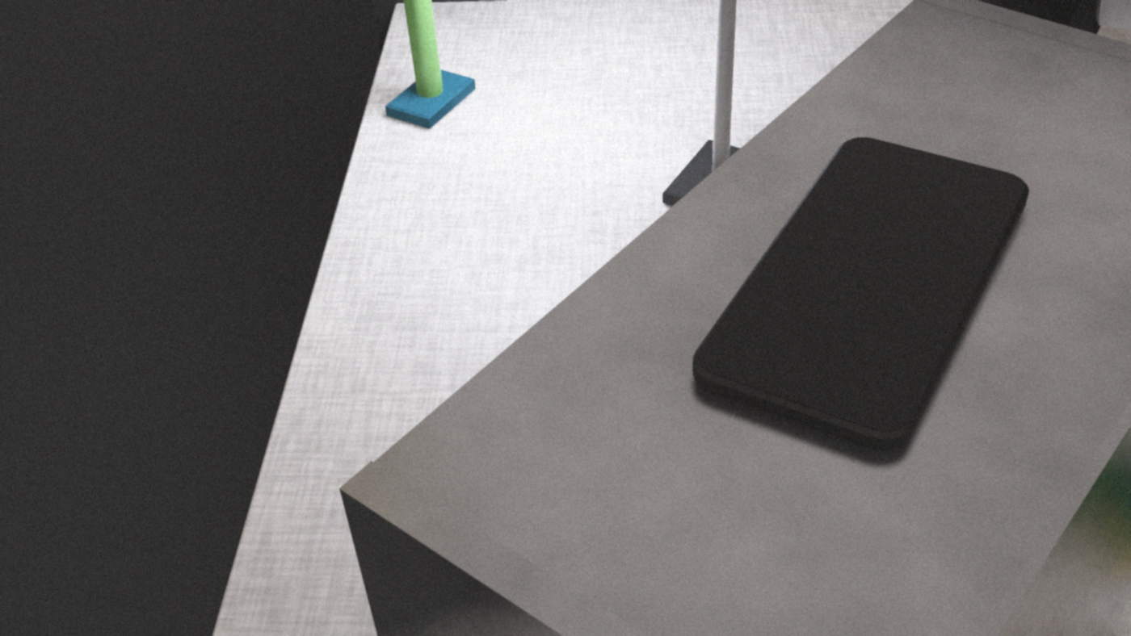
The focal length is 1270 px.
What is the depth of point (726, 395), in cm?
41.5
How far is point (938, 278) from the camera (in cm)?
44.4
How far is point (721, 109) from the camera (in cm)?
107.9
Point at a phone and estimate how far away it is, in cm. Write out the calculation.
Pixel: (864, 292)
Opposite edges: (774, 239), (962, 332)
Span in the image = sqrt((962 - 774)**2 + (332 - 239)**2) = 210 px
Real span ~ 7.6 cm
Depth = focal length * real span / span in the image = 1270 * 7.6 / 210 = 46.0 cm
